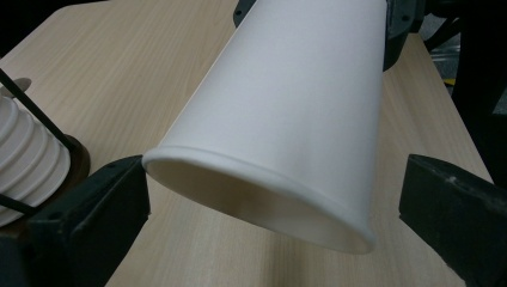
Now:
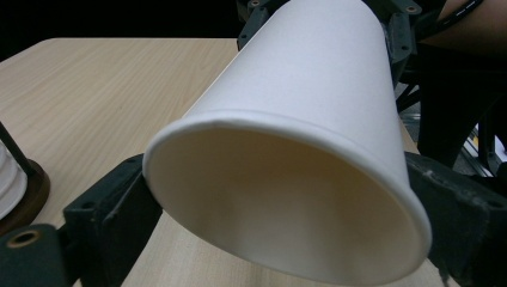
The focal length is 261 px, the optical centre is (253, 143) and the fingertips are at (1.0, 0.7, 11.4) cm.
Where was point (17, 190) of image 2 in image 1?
[63, 165]
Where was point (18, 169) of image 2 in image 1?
[60, 145]
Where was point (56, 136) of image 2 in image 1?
[87, 111]
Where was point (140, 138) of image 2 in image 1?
[162, 105]
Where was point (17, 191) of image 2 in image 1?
[63, 166]
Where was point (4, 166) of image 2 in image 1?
[48, 145]
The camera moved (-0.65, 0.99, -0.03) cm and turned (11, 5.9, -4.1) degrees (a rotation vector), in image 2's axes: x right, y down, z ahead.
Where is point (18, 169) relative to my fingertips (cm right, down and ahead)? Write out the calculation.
In image 1: (60, 145)
Lens distortion: small
Corrected for the turn = (60, 145) rotated by (-11, -5.9, 4.1) degrees = (10, 182)
Parallax in y = 182 - 169 = 13 px
Pixels from centre = 182 - 143 = 39 px
Depth = (focal length * move down - pixels from centre * move ahead) / parallax = (261 * 0.99 - 39 * (-0.03)) / 13 = (258.39 - (-1.17)) / 13 = 259.56 / 13 = 20.0 cm
Right of the camera ~ -18.3 cm
Down from the camera ~ 2.0 cm
Offset = (right, down, depth) - fingertips = (-18.3, 2.0, 20.0) - (1.0, 0.7, 11.4) = (-19.3, 1.3, 8.6) cm
If I closed now, would that point be between the fingertips? no
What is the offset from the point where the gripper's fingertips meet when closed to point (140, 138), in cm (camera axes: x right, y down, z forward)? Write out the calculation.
In image 1: (162, 105)
Lens distortion: small
Corrected for the turn = (162, 105) rotated by (-11, -5.9, 4.1) degrees = (133, 147)
Parallax in y = 147 - 138 = 9 px, too small to triangulate
Depth by eye ~ 26.7 cm
Right of the camera ~ -11.7 cm
Down from the camera ~ -0.6 cm
Offset = (right, down, depth) - fingertips = (-11.7, -0.6, 26.7) - (1.0, 0.7, 11.4) = (-12.7, -1.3, 15.3) cm
If I closed now, would that point be between the fingertips? no
